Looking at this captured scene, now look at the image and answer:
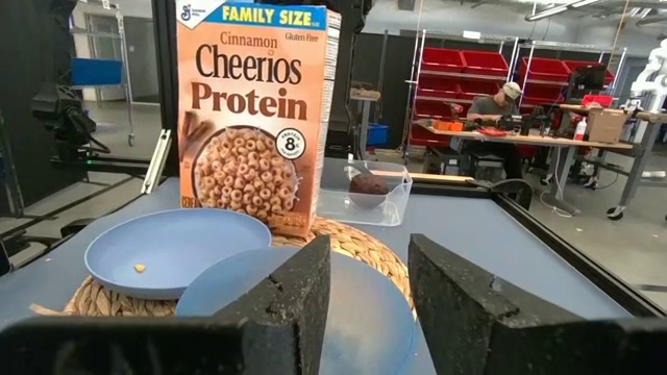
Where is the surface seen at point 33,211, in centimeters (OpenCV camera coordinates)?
(-223.6, 16.2, 247.8)

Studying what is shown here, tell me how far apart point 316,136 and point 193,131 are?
0.542 ft

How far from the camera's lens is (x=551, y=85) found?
4.042 metres

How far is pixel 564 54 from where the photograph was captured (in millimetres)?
4186

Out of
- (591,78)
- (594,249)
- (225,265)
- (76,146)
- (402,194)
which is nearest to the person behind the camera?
(225,265)

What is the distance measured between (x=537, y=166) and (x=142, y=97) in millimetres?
5207

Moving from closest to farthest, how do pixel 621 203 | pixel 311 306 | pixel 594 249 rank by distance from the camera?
pixel 311 306 → pixel 594 249 → pixel 621 203

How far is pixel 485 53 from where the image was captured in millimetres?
3985

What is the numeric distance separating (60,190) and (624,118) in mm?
4760

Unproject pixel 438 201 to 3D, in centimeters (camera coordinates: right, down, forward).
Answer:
(22.1, 2.4, 71.7)

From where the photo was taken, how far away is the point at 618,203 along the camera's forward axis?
3331 millimetres

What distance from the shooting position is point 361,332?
294 millimetres

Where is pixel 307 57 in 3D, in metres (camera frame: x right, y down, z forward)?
(-0.031, -0.155, 0.393)

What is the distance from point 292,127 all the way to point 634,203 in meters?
4.433

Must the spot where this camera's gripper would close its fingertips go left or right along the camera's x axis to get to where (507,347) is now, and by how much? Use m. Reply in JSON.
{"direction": "right", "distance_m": 0.017}

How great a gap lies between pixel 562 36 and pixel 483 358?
17.583 ft

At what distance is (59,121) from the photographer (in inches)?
28.36

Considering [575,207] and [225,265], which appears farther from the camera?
[575,207]

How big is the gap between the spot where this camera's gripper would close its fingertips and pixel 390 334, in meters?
0.184

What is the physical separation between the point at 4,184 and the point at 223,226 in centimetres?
285.2

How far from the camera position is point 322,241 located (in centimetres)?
9.9

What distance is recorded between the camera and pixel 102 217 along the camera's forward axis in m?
0.531

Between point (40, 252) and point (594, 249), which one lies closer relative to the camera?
point (40, 252)

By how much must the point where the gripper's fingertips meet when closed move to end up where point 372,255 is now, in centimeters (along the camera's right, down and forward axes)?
(4.1, 7.0, 34.9)

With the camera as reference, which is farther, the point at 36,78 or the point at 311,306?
the point at 36,78

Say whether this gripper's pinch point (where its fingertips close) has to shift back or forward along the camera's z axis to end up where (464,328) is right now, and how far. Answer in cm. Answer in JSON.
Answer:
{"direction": "back", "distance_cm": 4.1}

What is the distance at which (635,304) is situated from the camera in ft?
1.274
